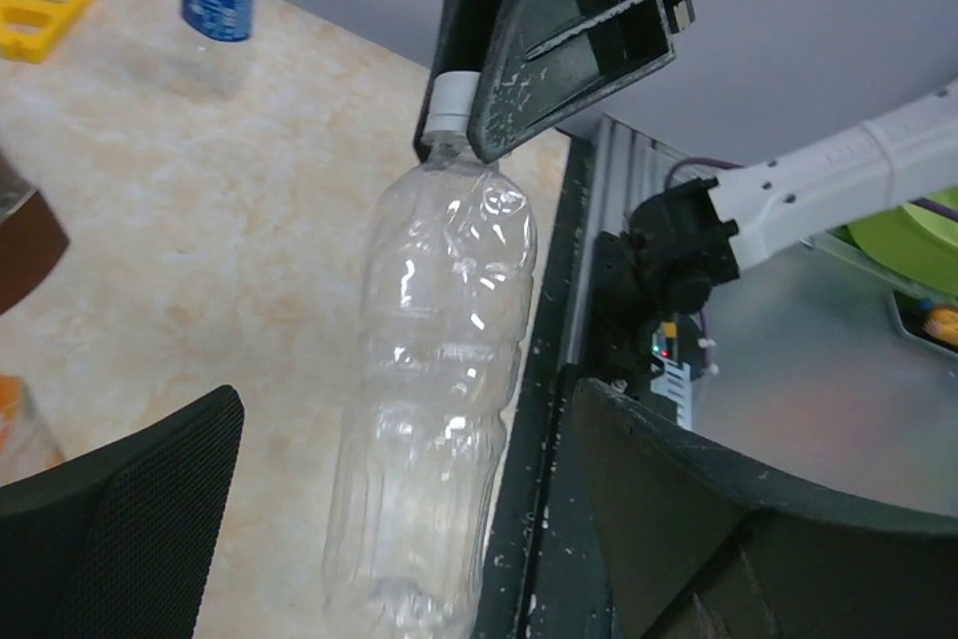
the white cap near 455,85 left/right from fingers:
0.6 inches to the right
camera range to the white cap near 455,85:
7.7 inches
